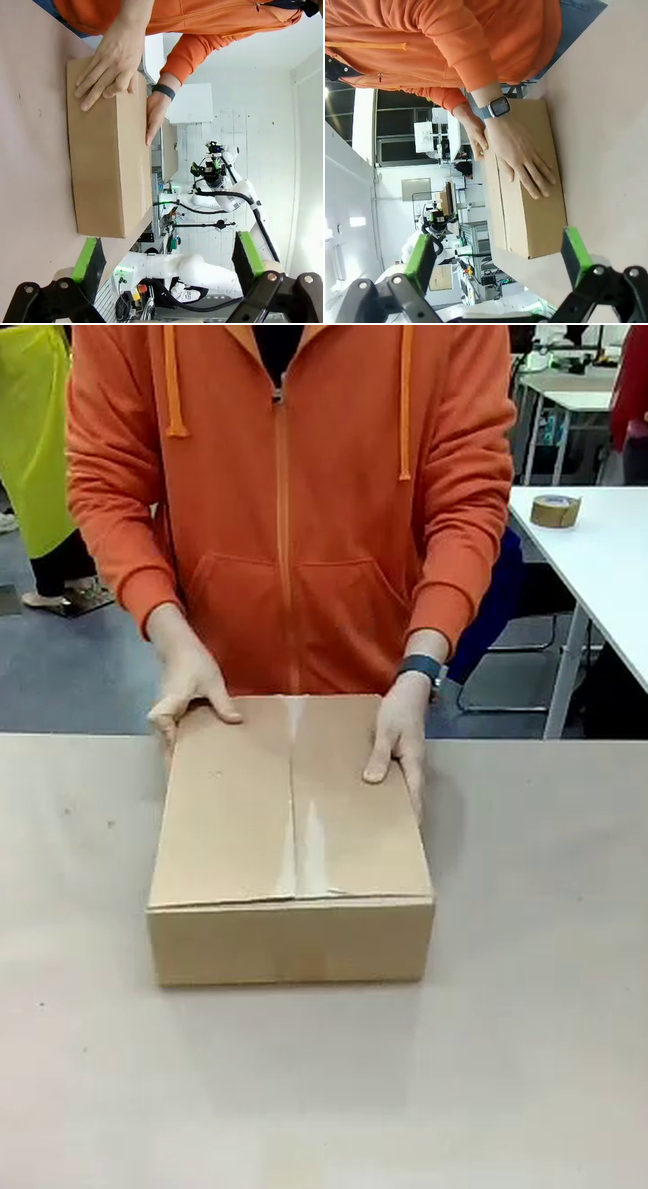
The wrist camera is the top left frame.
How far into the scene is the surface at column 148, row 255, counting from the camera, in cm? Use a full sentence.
Along the camera's viewing axis, the surface at column 148, row 255 is 101.5 cm out.
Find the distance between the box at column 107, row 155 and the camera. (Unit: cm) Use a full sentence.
The distance from the camera to the box at column 107, row 155 is 42.7 cm.
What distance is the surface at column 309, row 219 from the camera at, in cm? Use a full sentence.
The surface at column 309, row 219 appears at a camera distance of 248.6 cm.
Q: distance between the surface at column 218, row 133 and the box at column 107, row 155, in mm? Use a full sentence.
Going straight from the surface at column 218, row 133 to the box at column 107, row 155 covers 2811 mm.
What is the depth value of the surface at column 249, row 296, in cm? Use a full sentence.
The surface at column 249, row 296 lies at roughly 8.1 cm from the camera.
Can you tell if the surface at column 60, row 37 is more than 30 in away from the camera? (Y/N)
N
